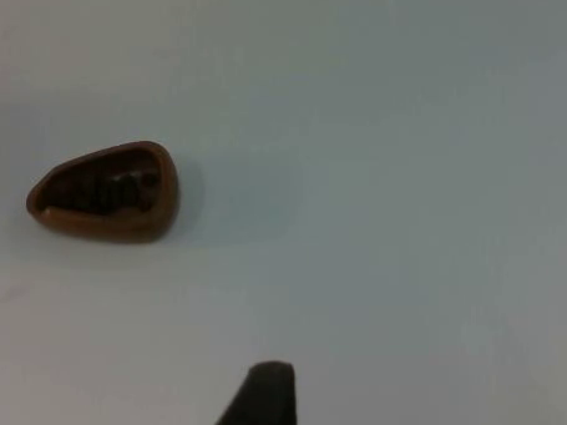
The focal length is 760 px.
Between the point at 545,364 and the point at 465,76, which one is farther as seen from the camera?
the point at 465,76

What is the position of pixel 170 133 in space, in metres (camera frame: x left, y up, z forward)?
(0.082, 0.057, 0.554)

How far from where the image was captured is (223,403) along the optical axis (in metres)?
0.417

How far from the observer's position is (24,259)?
492 millimetres

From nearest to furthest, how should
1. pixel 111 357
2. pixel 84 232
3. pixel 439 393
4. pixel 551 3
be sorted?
pixel 439 393 < pixel 111 357 < pixel 84 232 < pixel 551 3

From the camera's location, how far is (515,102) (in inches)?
21.53

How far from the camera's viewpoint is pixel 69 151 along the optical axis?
0.551m

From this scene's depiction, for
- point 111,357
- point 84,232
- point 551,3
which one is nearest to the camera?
point 111,357

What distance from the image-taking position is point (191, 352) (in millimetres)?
439

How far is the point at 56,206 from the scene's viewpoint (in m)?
0.499

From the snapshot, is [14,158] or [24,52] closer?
[14,158]

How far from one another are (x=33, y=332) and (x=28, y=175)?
0.424 feet

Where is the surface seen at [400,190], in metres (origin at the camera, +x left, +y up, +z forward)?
(-0.078, 0.015, 0.504)

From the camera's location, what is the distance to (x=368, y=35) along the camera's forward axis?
610 mm

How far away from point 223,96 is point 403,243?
19.0 cm

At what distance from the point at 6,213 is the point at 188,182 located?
120mm

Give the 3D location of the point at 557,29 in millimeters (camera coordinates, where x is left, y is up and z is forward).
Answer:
(-218, 146, 596)

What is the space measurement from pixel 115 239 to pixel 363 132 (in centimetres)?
18.6

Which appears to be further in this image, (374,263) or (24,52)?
(24,52)

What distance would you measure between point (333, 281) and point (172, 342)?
0.332 ft

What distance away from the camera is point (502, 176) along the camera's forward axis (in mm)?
503

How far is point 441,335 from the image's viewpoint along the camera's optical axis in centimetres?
43.1

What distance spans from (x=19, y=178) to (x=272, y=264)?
19.4 centimetres
